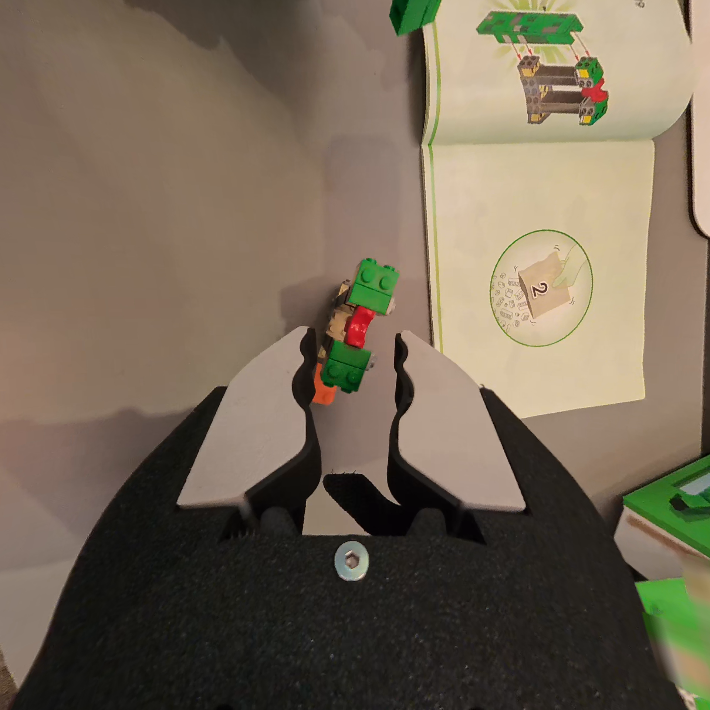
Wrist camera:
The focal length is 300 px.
I'm trying to figure out how much farther back the surface at (x=665, y=363) is than the surface at (x=253, y=500). Any idea? Answer in cm. Round it. Don't use digits.
Answer: nineteen centimetres
How much distance separates the camera from the surface at (x=534, y=512)? Answer in cm. Round it. Don't use digits.
Answer: six centimetres
how far away is the surface at (x=247, y=284) from the camera in this shot
Answer in cm. Round it. Don't use digits.
Answer: nineteen centimetres
Camera-to-surface at (x=227, y=27) range? Answer in cm. Round it. Don't use digits.
Answer: seventeen centimetres
The surface at (x=619, y=26) is how far from the surface at (x=253, y=500)? Answer in cm. Round it. Don't use digits.
Answer: thirty-three centimetres
Give me the depth of the surface at (x=619, y=26). Answer in cm. Round it. Don't use digits.
Answer: nineteen centimetres
How far back from the lens is the surface at (x=337, y=628)? Answer in cm. Round it. Don't use digits.
Answer: four centimetres
